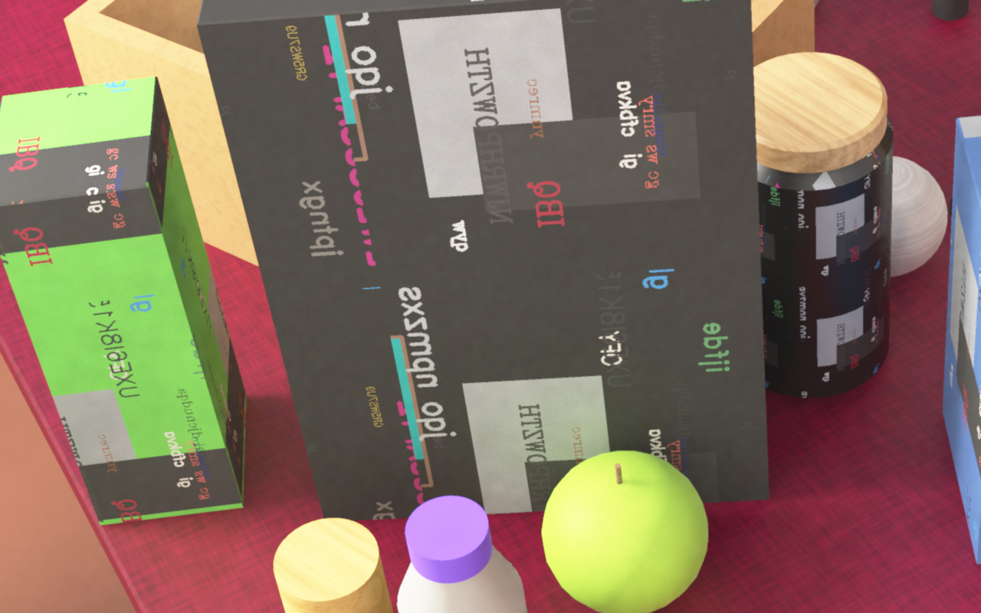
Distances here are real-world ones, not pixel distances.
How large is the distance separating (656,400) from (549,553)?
0.077 m

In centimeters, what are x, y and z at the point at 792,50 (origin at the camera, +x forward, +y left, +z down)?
(100.6, -14.2, -12.1)

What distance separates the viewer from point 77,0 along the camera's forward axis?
125.9 cm

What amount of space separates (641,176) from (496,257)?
0.069 meters

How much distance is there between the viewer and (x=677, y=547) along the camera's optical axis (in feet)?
2.787

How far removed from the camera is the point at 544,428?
894mm

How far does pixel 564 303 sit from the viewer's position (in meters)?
0.843

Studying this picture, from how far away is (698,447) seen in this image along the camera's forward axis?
0.900 meters

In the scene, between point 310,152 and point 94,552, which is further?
point 94,552

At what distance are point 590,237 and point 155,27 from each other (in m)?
0.347

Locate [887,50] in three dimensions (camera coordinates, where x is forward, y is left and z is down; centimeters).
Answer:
(113.7, -21.2, -13.6)

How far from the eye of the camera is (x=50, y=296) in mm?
859

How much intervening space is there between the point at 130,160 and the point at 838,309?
0.308 meters

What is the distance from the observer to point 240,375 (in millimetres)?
993

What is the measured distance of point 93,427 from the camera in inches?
35.90

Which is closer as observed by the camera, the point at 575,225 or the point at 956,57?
the point at 575,225

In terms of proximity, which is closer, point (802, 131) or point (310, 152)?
point (310, 152)
